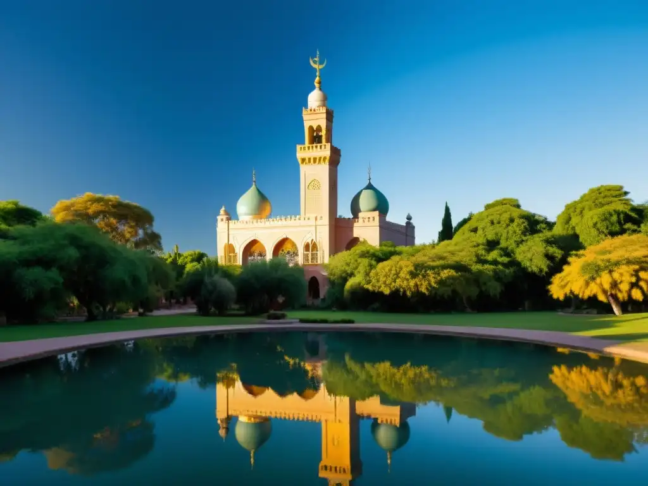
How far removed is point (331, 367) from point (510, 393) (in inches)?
157

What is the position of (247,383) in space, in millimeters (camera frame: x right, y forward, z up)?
(-1321, 10203, -2438)

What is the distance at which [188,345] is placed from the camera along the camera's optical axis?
16.0 m

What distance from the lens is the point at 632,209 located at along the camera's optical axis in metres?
31.0

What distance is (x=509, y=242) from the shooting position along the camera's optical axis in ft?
105

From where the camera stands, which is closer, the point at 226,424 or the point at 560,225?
the point at 226,424

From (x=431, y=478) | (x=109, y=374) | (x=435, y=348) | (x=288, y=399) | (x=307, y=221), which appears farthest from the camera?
(x=307, y=221)

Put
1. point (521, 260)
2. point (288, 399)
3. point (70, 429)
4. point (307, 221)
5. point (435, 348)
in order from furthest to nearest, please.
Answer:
point (307, 221)
point (521, 260)
point (435, 348)
point (288, 399)
point (70, 429)

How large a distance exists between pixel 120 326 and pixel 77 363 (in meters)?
8.00

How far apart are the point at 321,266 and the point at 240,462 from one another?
3276 cm

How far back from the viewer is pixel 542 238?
31016 mm

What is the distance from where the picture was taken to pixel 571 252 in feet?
93.9

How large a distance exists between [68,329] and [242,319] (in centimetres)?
745

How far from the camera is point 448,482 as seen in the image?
5.57 m

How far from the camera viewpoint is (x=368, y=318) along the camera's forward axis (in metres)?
25.0

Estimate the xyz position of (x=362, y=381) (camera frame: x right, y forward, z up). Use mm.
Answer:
(680, 10469, -2468)

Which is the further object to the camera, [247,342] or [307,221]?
[307,221]

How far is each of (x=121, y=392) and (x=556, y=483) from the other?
6.76 metres

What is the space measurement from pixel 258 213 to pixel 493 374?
33499 millimetres

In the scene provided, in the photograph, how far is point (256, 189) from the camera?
44125 millimetres

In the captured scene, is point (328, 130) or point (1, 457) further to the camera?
point (328, 130)

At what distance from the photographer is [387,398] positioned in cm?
905

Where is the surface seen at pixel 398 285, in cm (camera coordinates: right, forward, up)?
(347, 2748, -196)
